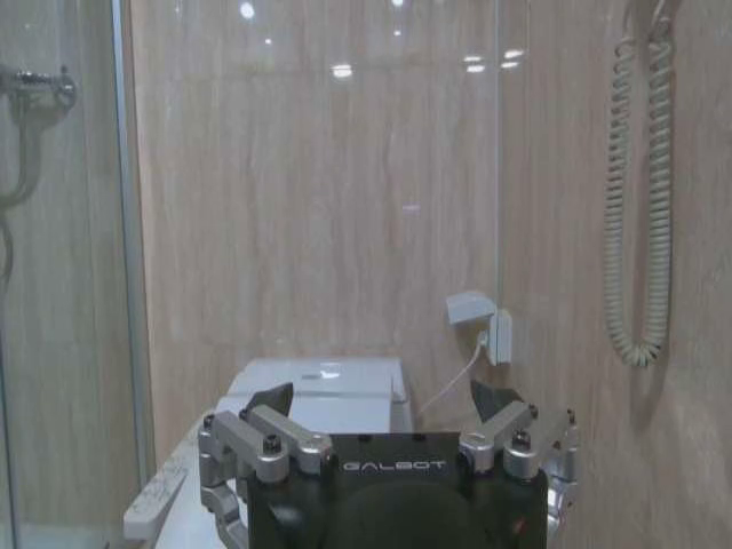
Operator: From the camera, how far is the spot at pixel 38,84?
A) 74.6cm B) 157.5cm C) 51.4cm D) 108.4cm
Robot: D)
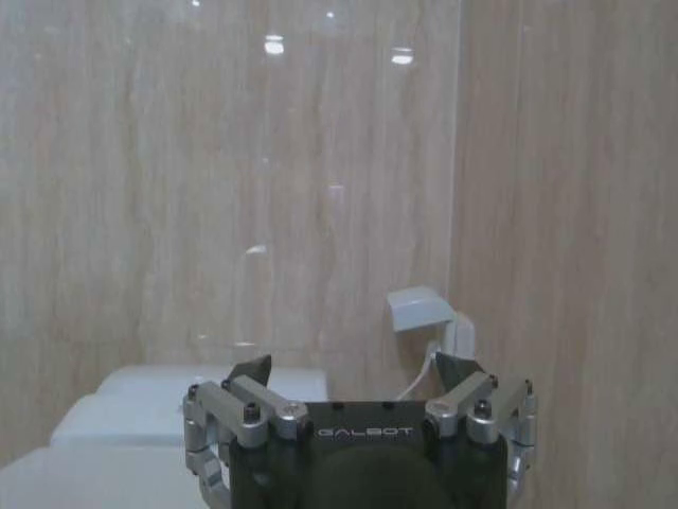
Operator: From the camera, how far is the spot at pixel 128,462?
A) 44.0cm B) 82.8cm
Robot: A)
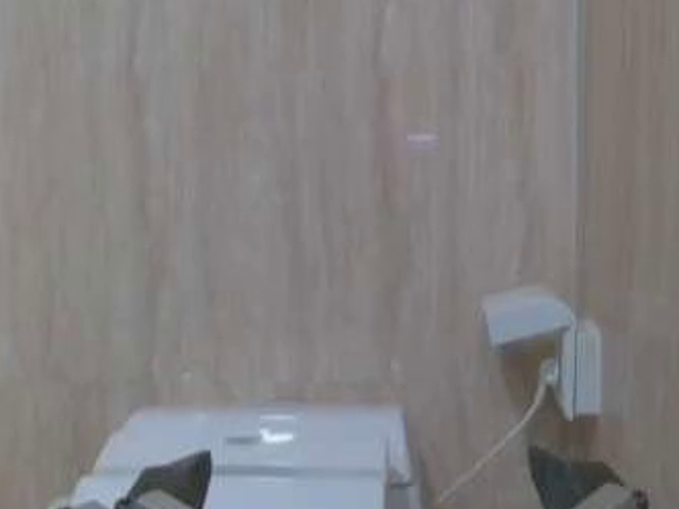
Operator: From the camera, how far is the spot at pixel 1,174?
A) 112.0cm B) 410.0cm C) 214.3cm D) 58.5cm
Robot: A)
